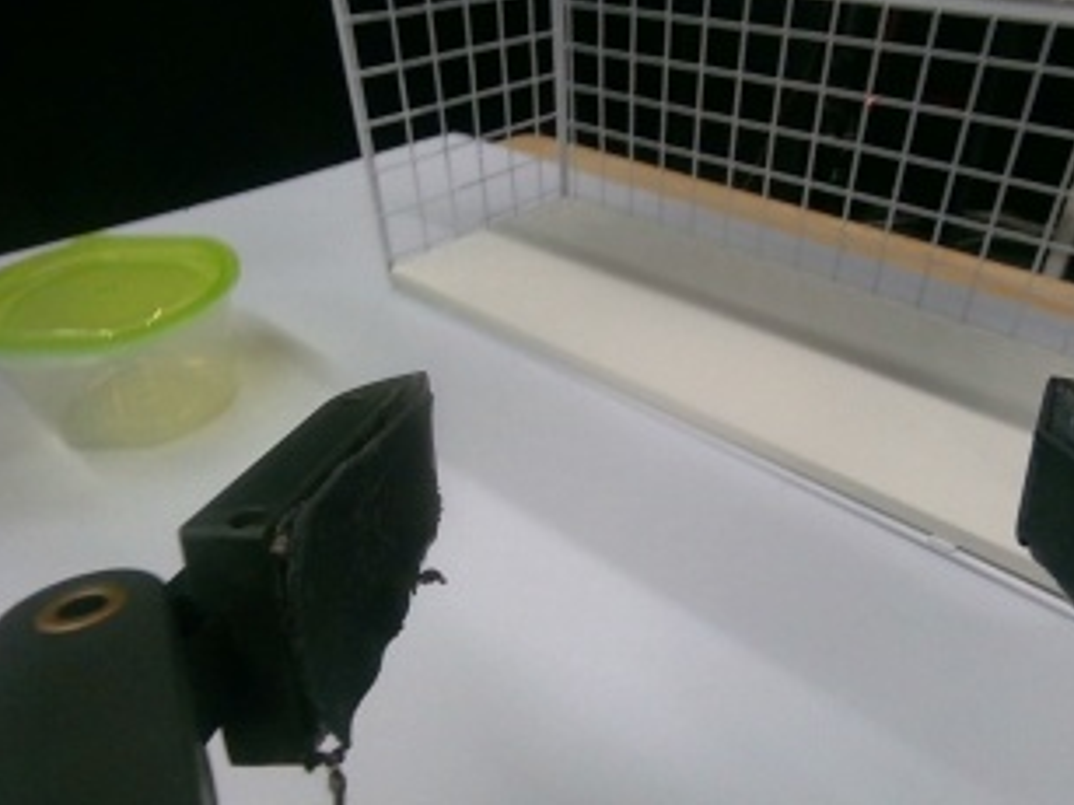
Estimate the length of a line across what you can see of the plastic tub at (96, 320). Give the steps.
Actual size ≈ 9.5 cm
Edges: (90, 239), (90, 446)
Apparent size = 446 − 239 = 207 px
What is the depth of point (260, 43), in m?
0.671
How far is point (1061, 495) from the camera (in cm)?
8.6
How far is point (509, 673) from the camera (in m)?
0.243
